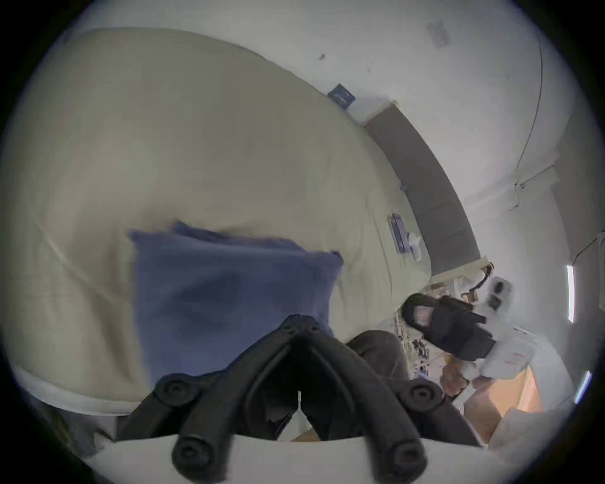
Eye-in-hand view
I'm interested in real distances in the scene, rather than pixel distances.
Straight-line distance, the spot at pixel (448, 248) to the spot at pixel (290, 175): 86.0 cm.
Out of the spot at pixel (348, 269) and the spot at pixel (203, 289), closest to the camera is the spot at pixel (203, 289).
The distance separating the spot at pixel (306, 184) and the spot at pixel (348, 269) is roughly 17.8 cm.
